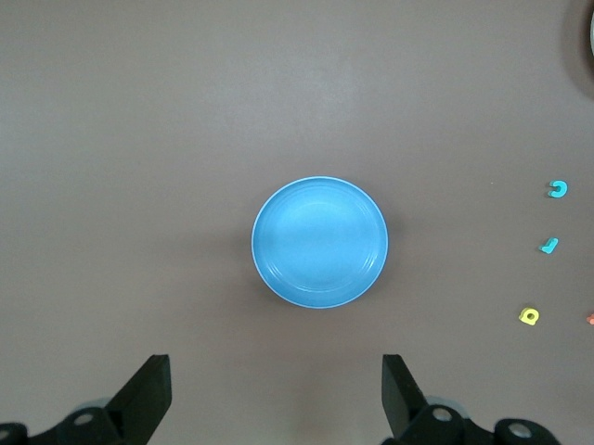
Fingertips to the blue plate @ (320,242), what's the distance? It measures 0.377 m.
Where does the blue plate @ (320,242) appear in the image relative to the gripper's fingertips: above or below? In the image, the blue plate @ (320,242) is above the gripper's fingertips.
